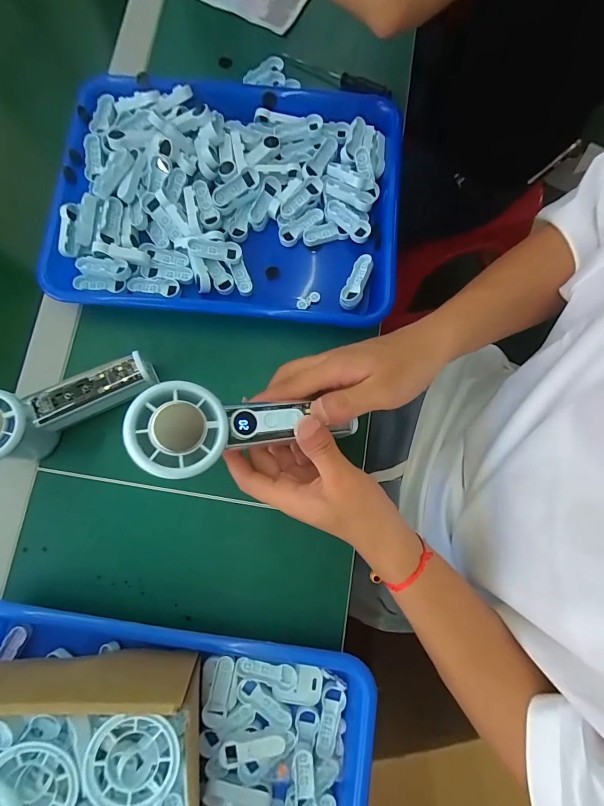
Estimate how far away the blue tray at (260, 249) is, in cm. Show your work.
Endpoints: (56, 181), (398, 208)
Actual size ≈ 34.4 cm
Size in the image = √((398 − 56)² + (208 − 181)²) = 343 px
Focal length ≈ 360 px
Depth = focal length × actual size ÷ size in the image = 360 × 34.4 ÷ 343 = 36.1 cm
